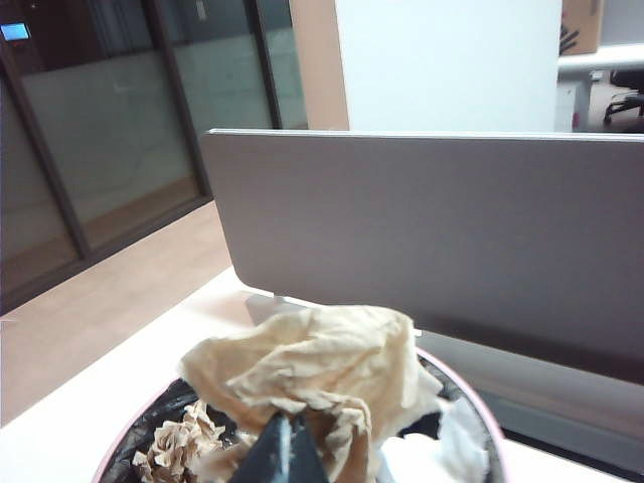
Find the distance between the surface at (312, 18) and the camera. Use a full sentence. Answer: Seen from the camera, the surface at (312, 18) lies at a depth of 188.9 centimeters.
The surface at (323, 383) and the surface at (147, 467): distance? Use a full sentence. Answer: The segment joining the surface at (323, 383) and the surface at (147, 467) has a length of 23.7 centimeters.
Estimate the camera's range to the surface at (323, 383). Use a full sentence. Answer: Seen from the camera, the surface at (323, 383) lies at a depth of 10.6 centimeters.
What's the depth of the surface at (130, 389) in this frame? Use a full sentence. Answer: Seen from the camera, the surface at (130, 389) lies at a depth of 75.3 centimeters.
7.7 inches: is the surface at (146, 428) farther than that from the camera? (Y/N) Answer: Y.
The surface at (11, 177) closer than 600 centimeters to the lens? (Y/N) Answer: Y.
